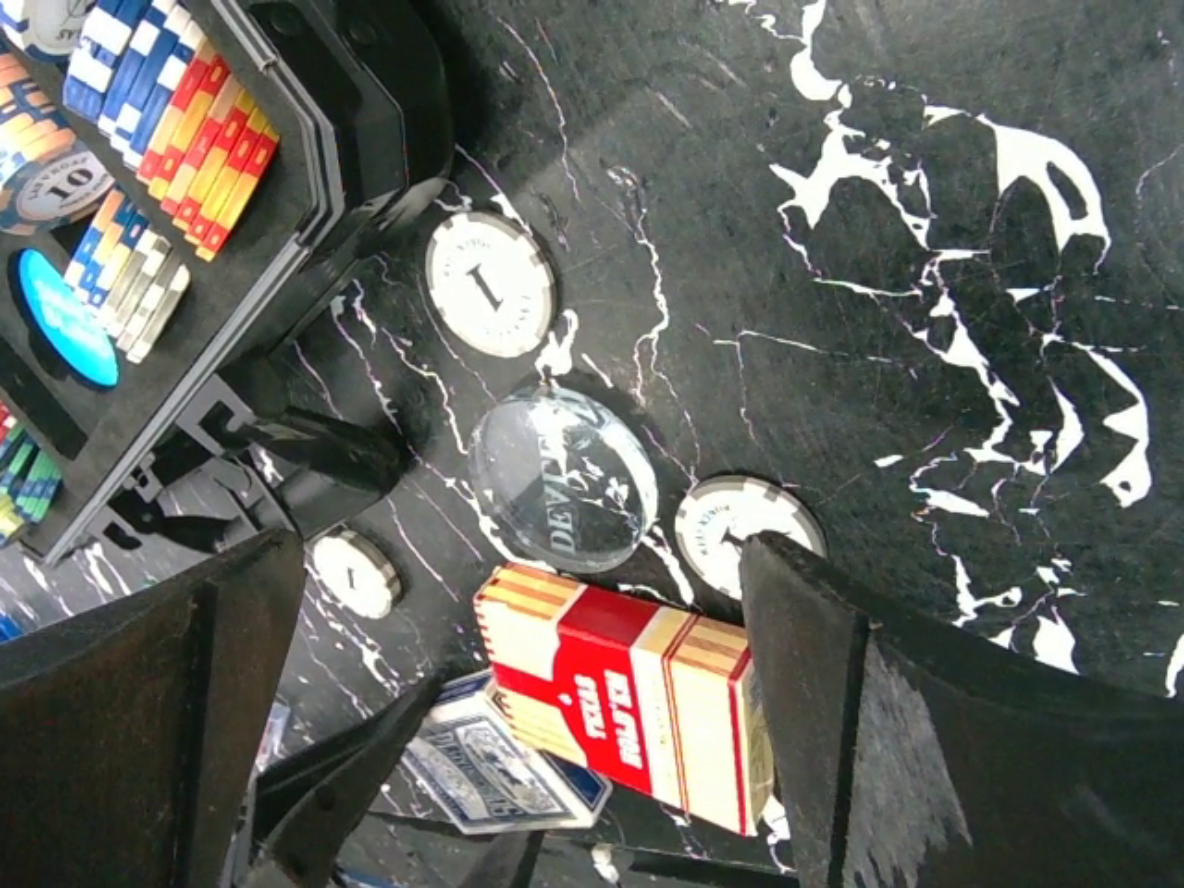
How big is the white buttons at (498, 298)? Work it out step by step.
Real size ≈ 3.9 cm
Endpoints: (449, 219), (530, 350)
Size in the image = sqrt((530 - 449)^2 + (350 - 219)^2) = 154 px
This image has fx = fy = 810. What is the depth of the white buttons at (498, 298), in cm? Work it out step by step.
Distance from the camera = focal length * real size / size in the image = 810 * 3.9 / 154 = 20.5 cm
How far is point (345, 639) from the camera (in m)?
0.364
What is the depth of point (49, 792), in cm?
7.4
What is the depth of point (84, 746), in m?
0.079
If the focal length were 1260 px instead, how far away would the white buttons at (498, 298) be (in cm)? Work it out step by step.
Distance from the camera = focal length * real size / size in the image = 1260 * 3.9 / 154 = 31.9 cm
